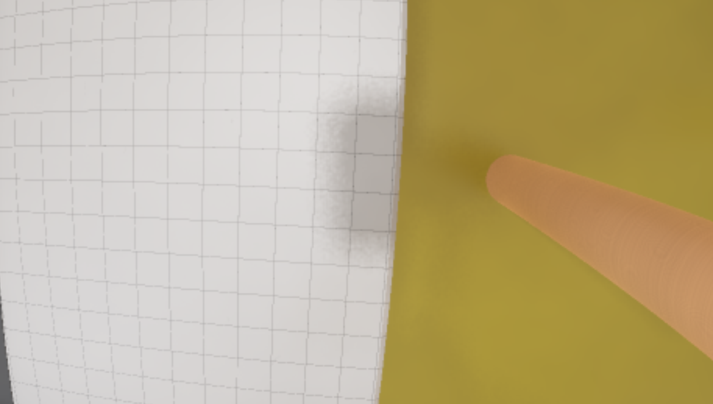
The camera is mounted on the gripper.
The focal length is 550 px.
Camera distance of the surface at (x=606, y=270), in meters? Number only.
0.489

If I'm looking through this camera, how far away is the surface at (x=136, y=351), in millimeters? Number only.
211

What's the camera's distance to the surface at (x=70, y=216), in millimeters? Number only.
202

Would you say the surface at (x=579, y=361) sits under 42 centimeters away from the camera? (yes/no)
no

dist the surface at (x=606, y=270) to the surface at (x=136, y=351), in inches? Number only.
17.0

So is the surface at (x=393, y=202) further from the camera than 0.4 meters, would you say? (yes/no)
no

